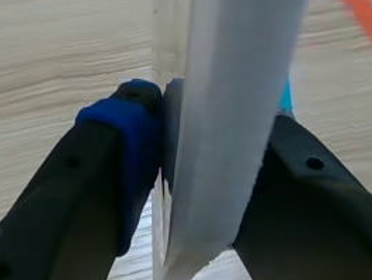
### What's the z-distance of point x=313, y=128 from the camera?
Approximately 31.8 cm

### What's the z-distance of point x=361, y=172 from the camera?
Approximately 30.6 cm

### What's the z-distance of point x=1, y=78 from the camera?
Approximately 30.6 cm

### What's the z-distance of point x=356, y=163 from the camera?
Approximately 30.9 cm

### What's the z-distance of point x=31, y=259 from the camera?
Approximately 7.4 cm

### What's the z-distance of point x=369, y=258 from the camera?
Approximately 7.9 cm

### Not the pixel distance, the real one: how far is point x=356, y=163 from point x=369, y=258?
Approximately 23.9 cm

### Distance of point x=341, y=55 from the lens?
Approximately 35.1 cm

